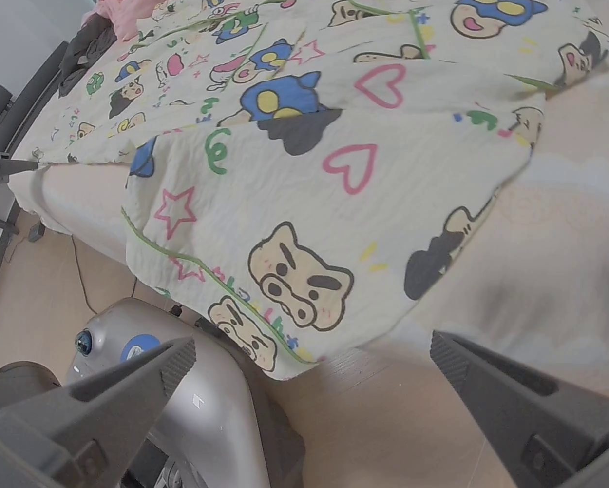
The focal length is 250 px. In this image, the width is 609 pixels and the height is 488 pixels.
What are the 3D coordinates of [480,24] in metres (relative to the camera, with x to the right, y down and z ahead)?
(0.092, -0.110, 0.082)

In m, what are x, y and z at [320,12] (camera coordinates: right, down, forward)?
(0.012, -0.172, 0.142)

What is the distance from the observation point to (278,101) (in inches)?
4.31

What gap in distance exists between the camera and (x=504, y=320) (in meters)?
0.078

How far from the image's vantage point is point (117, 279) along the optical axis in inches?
28.86

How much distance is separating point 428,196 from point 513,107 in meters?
0.065

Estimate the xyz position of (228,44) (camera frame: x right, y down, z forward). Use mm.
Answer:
(-66, -167, 169)

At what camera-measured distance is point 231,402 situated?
29.0cm

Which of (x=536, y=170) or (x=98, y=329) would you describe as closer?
(x=536, y=170)

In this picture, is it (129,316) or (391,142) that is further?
(129,316)

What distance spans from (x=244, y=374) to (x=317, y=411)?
0.216m

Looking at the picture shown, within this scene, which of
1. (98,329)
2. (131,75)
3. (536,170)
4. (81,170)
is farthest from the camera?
(98,329)

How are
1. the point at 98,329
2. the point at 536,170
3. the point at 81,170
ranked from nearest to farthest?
the point at 536,170
the point at 81,170
the point at 98,329

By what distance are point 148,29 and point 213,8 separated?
0.661 feet

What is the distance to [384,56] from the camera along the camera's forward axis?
0.356 ft

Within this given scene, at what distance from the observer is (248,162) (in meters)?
0.113

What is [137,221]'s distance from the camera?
0.122 metres

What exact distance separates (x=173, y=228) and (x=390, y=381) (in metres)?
0.468

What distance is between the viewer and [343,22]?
0.132 meters

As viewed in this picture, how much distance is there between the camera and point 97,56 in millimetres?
418

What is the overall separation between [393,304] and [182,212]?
10.9cm

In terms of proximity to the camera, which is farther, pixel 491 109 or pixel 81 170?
pixel 81 170

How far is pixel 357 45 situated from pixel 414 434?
1.879ft
